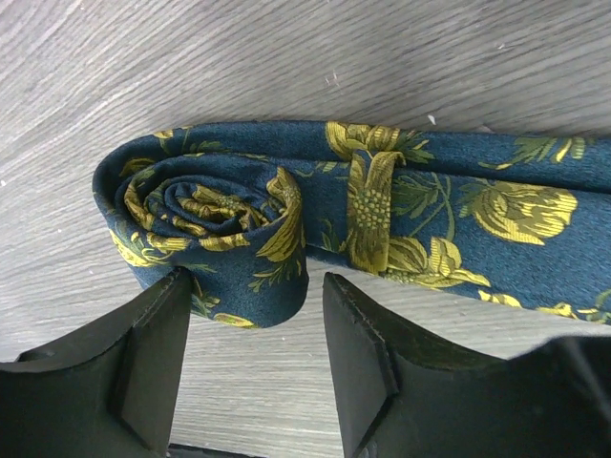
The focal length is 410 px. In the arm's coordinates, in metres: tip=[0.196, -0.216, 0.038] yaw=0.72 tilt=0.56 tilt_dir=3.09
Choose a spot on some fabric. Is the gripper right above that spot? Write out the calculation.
Fabric: pixel (514, 221)
Spot straight below the gripper: (255, 281)
Offset right in the image ≈ 0.075 m
Offset up in the image ≈ 0.035 m
Image right, in the arm's axes = (cos(yaw), sin(yaw)) = (cos(0.72), sin(0.72)) = (0.752, 0.659)
Image up, in the arm's axes = (-sin(yaw), cos(yaw)) = (-0.659, 0.752)
Move = offset right · image right + offset up · image up = 0.075 · (0.752, 0.659) + 0.035 · (-0.659, 0.752) = (0.033, 0.076) m
New position = tip + move = (0.196, -0.216) + (0.033, 0.076) = (0.229, -0.140) m
Length of the move = √(0.033² + 0.076²) = 0.083 m
Lined up (within 0.02 m)? 0.083 ≥ 0.02, so no
